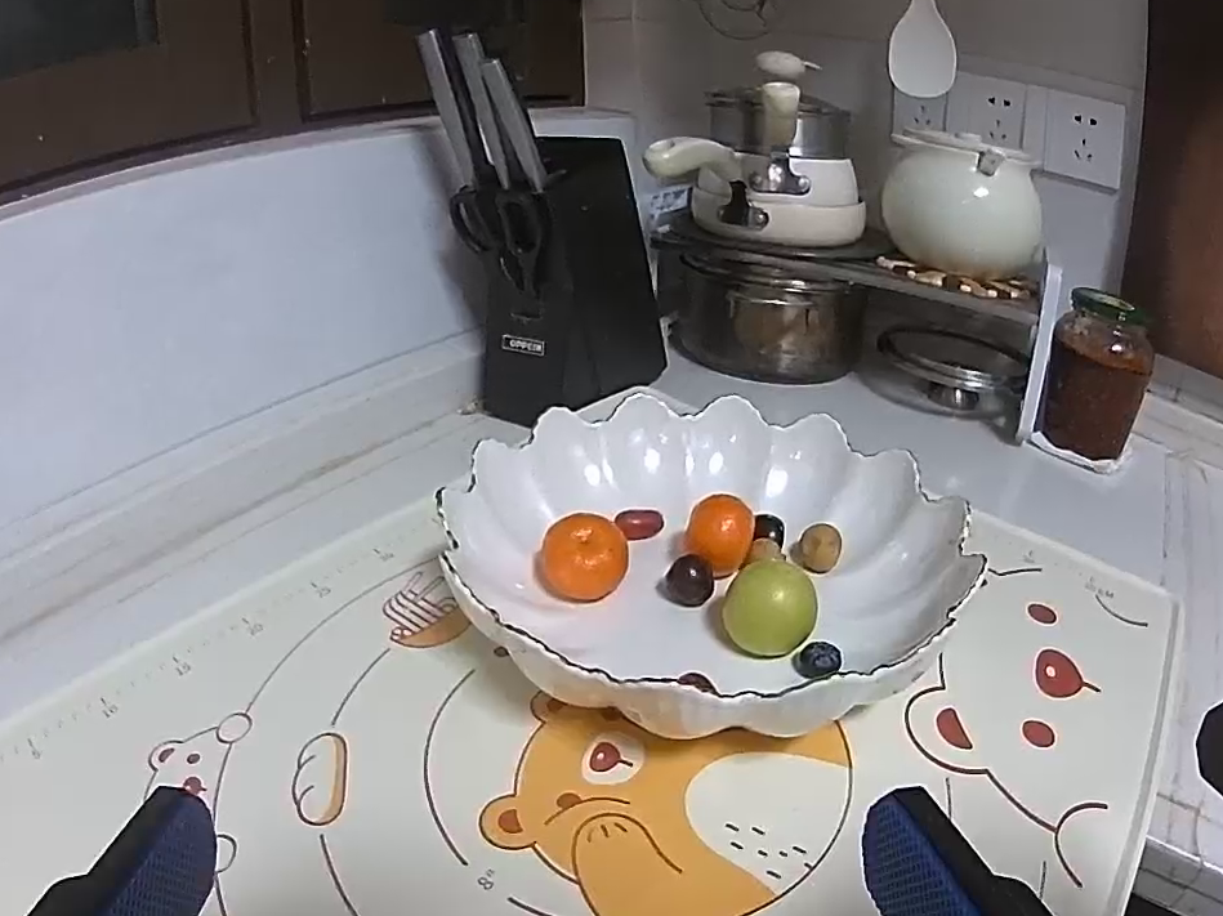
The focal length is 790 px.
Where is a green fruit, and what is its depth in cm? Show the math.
Location: (773, 607)
Edge pixels: (770, 559), (770, 657)
Size in the image = 657 - 559 = 98 px
Physical size ~ 4.8 cm
Distance = focal length * physical size / size in the image = 790 * 4.8 / 98 = 38.7 cm
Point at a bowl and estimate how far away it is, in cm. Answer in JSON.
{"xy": [902, 532], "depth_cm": 42.9}
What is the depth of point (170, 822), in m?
0.10
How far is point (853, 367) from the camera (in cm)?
75.2
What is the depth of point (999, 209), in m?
0.56
